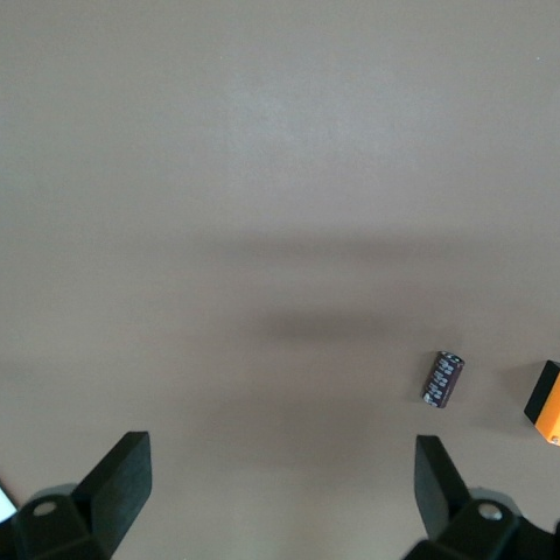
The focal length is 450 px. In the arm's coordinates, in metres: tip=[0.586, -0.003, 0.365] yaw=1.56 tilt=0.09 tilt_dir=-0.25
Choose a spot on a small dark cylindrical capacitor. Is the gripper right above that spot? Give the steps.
Small dark cylindrical capacitor: at (447, 366)
Where the gripper would land: (310, 270)
Gap right in the picture ≈ 0.158 m
Gap up in the picture ≈ -0.111 m
Picture right, in the arm's axes = (cos(yaw), sin(yaw)) = (cos(1.56), sin(1.56)) = (0.011, 1.000)
Picture up, in the arm's axes = (-sin(yaw), cos(yaw)) = (-1.000, 0.011)
Move = gap right × picture right + gap up × picture up = 0.158 × (0.011, 1.000) + (-0.111) × (-1.000, 0.011) = (0.113, 0.157) m
New position = tip + move = (0.586, -0.003) + (0.113, 0.157) = (0.699, 0.154) m
Distance to move = √(0.113² + 0.157²) = 0.193 m
Lined up (within 0.02 m)? 0.193 ≥ 0.02, so no
